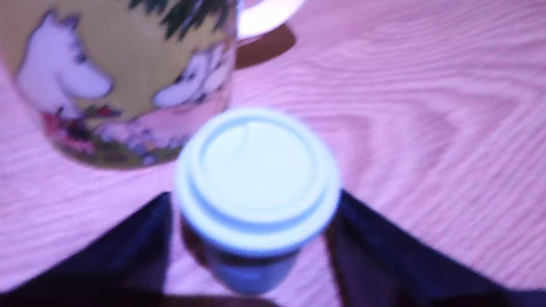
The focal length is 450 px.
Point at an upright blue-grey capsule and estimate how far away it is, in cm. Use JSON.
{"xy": [256, 191], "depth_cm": 9.6}
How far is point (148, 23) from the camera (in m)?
0.106
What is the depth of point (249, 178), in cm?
9.8
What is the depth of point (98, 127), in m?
0.130
